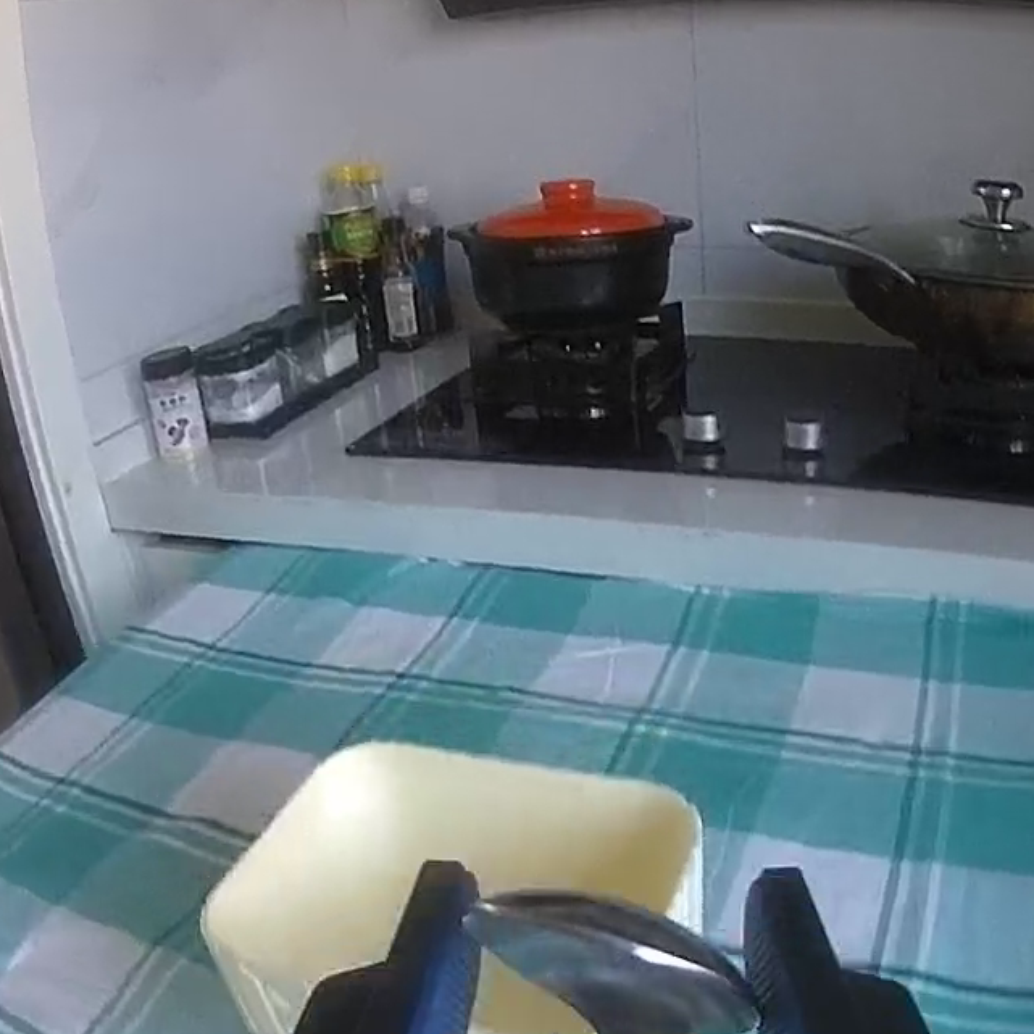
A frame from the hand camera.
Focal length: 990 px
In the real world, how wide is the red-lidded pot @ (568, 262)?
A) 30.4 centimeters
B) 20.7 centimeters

B

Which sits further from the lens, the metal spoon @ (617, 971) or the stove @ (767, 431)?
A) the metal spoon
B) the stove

B

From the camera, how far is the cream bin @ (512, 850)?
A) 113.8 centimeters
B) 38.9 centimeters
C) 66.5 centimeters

B

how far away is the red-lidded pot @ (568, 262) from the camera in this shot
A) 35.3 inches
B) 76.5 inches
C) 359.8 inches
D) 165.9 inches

A

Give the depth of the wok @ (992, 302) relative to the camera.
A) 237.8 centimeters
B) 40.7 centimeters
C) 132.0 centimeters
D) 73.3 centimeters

D

